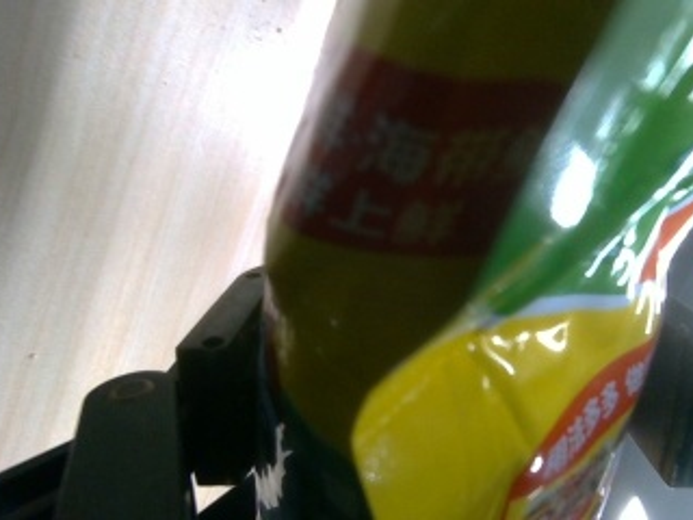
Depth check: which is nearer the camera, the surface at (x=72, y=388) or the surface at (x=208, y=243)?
surface at (x=72, y=388)
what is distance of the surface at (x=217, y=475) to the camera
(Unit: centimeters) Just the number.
7.9
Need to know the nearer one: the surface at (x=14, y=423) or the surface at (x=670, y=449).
surface at (x=670, y=449)
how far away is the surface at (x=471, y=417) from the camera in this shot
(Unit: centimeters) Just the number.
6.0
